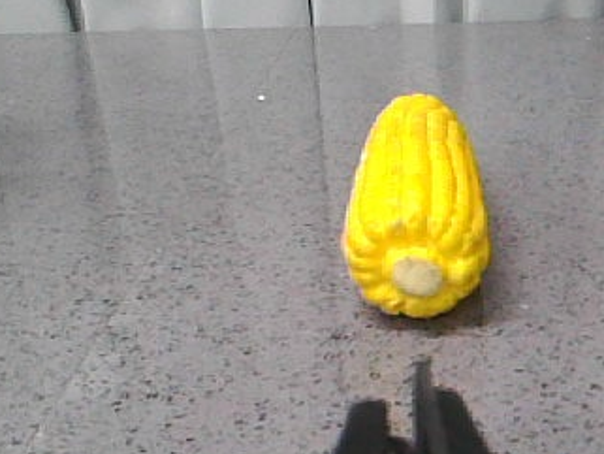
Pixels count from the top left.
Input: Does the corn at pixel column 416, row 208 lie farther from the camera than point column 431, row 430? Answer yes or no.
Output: Yes.
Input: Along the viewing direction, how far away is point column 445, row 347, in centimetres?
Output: It's 30.7cm away.
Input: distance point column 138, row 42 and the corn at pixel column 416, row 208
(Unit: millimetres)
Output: Best guess: 494mm.
